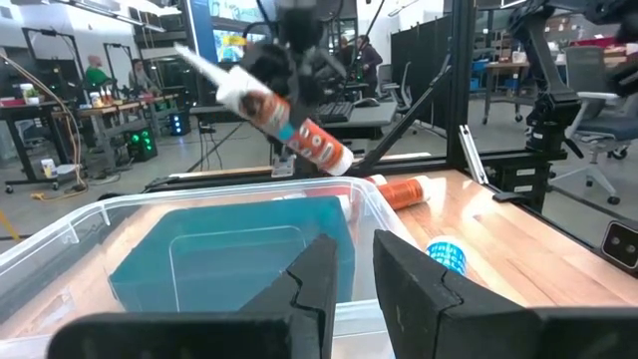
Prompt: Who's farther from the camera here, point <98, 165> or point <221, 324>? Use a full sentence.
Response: Between point <98, 165> and point <221, 324>, the one lying at greater depth is point <98, 165>.

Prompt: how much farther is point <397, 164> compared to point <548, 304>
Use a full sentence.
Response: From the viewpoint, point <397, 164> is farther than point <548, 304> by approximately 0.49 meters.

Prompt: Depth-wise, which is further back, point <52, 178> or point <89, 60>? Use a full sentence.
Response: Of the two, point <52, 178> and point <89, 60>, the farther is point <89, 60>.

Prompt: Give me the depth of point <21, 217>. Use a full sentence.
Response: The distance between the lens and point <21, 217> is 2.76 meters.

